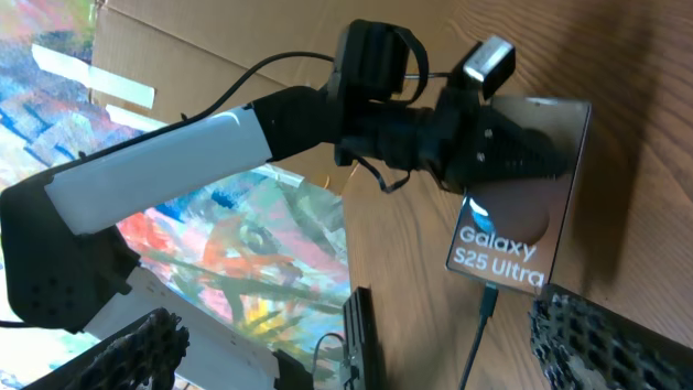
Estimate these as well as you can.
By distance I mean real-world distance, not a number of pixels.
est. distance point (x=233, y=168) to point (x=385, y=368): 36 cm.
point (x=385, y=368) z-depth: 49 cm.
depth at point (x=165, y=227): 101 cm.
Euclidean point (x=375, y=35)–point (x=139, y=76): 63 cm.
straight-line distance point (x=394, y=23) to point (x=165, y=227): 81 cm.
